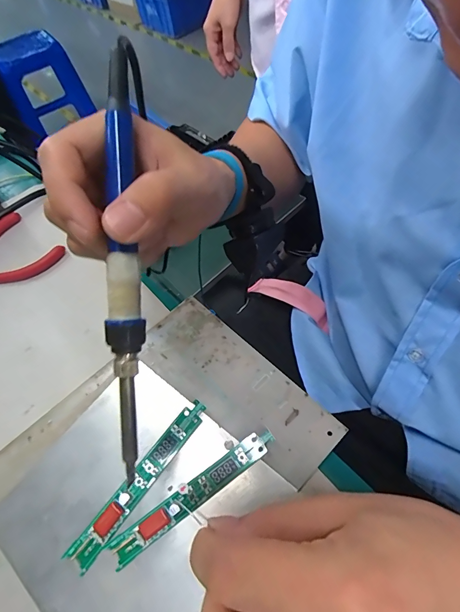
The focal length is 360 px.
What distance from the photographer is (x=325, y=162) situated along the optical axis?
0.292m

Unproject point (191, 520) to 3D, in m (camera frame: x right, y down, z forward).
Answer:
(-0.022, 0.122, 0.204)

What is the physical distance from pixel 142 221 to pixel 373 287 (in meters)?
0.229

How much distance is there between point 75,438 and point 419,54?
31.2 cm

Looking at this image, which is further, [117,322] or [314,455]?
[314,455]

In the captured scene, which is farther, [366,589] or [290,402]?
[290,402]

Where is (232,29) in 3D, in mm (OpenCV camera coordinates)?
(5, -484, 625)

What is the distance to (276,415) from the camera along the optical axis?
0.237 m

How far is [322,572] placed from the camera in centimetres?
11.5

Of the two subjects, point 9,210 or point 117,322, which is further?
point 9,210

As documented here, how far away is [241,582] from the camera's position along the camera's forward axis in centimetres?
12.1

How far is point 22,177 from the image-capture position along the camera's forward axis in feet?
1.341

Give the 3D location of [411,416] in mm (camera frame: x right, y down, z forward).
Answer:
(162, 99, 321)

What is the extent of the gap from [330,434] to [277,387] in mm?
45

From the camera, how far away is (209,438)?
0.227m

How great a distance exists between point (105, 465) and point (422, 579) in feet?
0.585

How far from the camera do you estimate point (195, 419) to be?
231 mm

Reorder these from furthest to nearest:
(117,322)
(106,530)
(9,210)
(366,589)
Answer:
(9,210) → (106,530) → (117,322) → (366,589)

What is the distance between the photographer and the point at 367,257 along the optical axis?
307 mm

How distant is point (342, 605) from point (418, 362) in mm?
239

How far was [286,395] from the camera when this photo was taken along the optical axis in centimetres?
24.4

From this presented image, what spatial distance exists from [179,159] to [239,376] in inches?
5.82

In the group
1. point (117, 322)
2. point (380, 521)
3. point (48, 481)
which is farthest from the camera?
point (48, 481)
